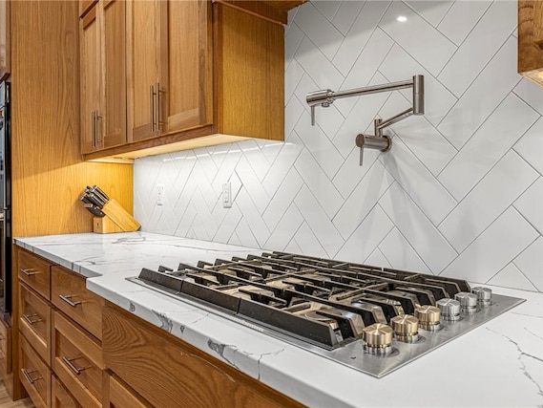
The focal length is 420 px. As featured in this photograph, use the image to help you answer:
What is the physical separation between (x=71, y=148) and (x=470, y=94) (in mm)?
2215

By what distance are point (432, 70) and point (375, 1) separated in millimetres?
322

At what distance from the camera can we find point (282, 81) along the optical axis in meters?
1.68

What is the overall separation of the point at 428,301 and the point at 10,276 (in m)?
2.27

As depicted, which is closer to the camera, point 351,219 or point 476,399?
point 476,399

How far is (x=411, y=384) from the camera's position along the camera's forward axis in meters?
0.54

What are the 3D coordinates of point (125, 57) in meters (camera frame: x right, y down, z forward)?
(-0.68, -0.68, 1.96)

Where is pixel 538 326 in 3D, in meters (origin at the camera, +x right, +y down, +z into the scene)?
(0.50, 0.23, 0.79)

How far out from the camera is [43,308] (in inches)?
74.4

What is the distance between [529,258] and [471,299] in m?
0.27

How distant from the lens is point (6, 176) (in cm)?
230

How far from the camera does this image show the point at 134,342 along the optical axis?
1054 mm

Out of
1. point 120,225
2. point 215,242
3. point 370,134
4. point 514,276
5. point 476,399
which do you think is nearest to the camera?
point 476,399

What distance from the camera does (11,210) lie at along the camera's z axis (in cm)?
229

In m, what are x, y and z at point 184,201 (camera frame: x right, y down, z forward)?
(-0.46, -0.02, 2.24)

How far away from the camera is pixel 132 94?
1902 mm

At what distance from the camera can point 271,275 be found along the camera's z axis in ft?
3.76

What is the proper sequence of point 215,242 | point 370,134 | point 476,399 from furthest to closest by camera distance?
point 215,242, point 370,134, point 476,399

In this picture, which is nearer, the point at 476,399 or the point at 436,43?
the point at 476,399

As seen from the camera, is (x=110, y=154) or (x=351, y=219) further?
(x=110, y=154)

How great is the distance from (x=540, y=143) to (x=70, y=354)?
1677 millimetres

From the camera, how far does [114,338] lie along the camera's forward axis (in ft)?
3.82

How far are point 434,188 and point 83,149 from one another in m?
2.05
